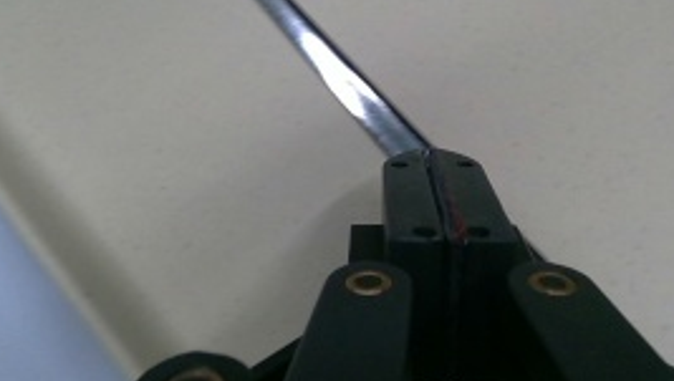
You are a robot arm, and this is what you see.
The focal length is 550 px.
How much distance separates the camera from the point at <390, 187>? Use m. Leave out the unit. 0.090
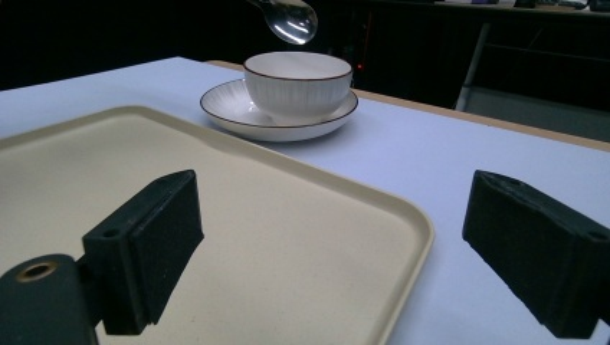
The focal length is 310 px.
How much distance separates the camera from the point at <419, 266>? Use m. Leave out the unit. 0.173
